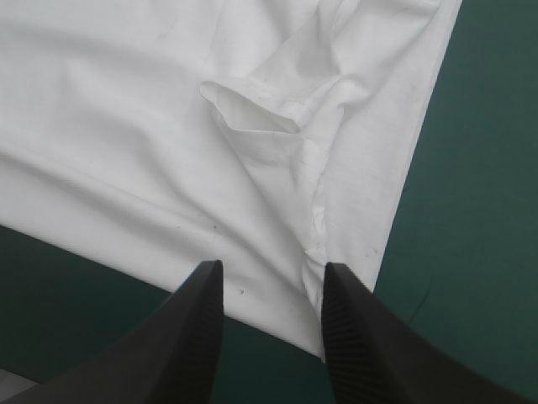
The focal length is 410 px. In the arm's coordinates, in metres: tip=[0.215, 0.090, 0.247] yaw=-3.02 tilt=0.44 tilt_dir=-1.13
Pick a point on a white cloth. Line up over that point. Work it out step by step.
White cloth: at (273, 176)
Spot straight below the gripper: (304, 243)
Error right in the image ~ -0.022 m
Error up in the image ~ 0.045 m
Image right, in the arm's axes = (cos(yaw), sin(yaw)) = (cos(-3.02), sin(-3.02)) = (-0.993, -0.121)
Image up, in the arm's axes = (-sin(yaw), cos(yaw)) = (0.121, -0.993)
Move = error right * image right + error up * image up = -0.022 * (-0.993, -0.121) + 0.045 * (0.121, -0.993) = (0.027, -0.042) m
Target = tip + move = (0.215, 0.090) + (0.027, -0.042) = (0.242, 0.048) m
Length of the move = sqrt(0.027**2 + (-0.042)**2) = 0.050 m
Lined up before moving (within 0.02 m)? 0.050 >= 0.02, so no
